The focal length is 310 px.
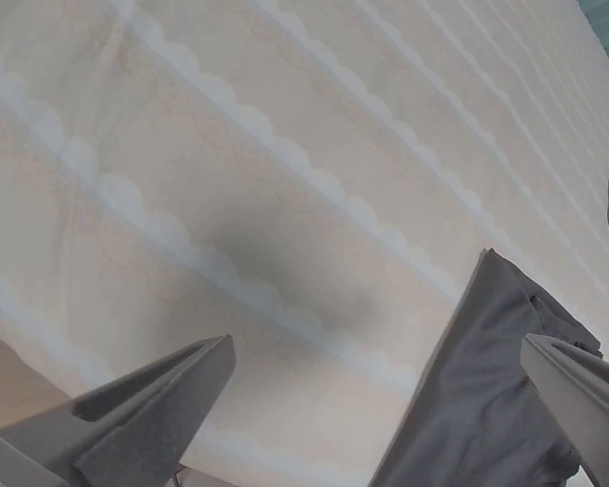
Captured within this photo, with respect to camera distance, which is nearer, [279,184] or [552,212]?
[279,184]

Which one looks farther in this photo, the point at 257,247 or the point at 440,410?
the point at 440,410

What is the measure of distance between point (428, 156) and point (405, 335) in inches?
5.37

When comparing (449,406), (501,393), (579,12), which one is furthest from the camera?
(579,12)

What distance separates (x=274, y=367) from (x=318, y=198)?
0.099m

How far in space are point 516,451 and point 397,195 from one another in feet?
0.906

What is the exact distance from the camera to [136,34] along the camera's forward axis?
0.147 metres

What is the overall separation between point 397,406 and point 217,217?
16.8 centimetres

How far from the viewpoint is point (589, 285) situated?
1.138ft

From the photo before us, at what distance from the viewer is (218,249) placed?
0.540ft

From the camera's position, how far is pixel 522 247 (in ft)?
0.898

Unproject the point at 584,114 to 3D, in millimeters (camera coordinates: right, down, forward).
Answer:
(538, -238, 418)

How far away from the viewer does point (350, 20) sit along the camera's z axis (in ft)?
0.674

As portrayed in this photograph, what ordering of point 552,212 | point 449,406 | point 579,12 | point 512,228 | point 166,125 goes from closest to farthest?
1. point 166,125
2. point 449,406
3. point 512,228
4. point 552,212
5. point 579,12

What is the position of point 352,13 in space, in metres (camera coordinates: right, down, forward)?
(0.031, -0.181, 0.205)

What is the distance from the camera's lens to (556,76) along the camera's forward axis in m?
0.374

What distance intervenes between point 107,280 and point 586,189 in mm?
599

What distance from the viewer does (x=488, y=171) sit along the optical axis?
0.844 feet

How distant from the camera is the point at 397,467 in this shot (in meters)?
0.187

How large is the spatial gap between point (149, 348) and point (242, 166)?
104mm

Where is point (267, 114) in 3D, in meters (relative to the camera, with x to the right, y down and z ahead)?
(-0.024, -0.075, 0.178)

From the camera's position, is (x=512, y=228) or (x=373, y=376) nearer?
(x=373, y=376)

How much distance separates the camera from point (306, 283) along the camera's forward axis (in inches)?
7.17
